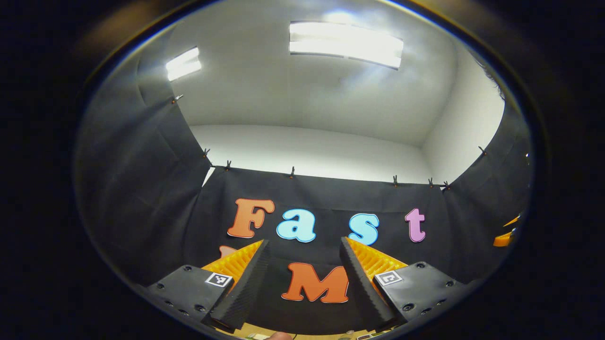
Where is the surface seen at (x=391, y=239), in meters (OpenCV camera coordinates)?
(0.516, 0.436, 0.674)

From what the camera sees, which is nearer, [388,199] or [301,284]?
[301,284]

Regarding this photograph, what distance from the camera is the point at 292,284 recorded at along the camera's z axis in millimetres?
590

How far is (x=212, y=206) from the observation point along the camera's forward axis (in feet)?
2.843

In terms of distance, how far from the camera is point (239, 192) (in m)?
0.931

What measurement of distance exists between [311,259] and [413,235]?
61.9 cm

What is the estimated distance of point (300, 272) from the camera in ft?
2.064

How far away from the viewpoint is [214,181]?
3.204ft

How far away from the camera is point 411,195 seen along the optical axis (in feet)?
2.745

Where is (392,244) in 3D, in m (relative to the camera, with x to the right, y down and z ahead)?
(0.516, 0.465, 0.650)

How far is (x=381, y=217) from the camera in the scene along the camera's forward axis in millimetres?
785

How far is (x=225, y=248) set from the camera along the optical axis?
70.9cm

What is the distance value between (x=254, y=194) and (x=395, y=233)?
91.5 cm

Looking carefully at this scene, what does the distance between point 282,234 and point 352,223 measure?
40.7 cm

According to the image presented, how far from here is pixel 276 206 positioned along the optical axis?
2.833 feet

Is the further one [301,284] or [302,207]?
[302,207]

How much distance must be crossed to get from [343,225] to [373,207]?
0.776 ft

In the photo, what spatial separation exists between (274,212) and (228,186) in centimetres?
39.8

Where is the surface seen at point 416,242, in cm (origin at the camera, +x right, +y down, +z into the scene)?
(68.2, 47.6, 60.3)

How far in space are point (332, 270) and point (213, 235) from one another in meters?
0.739
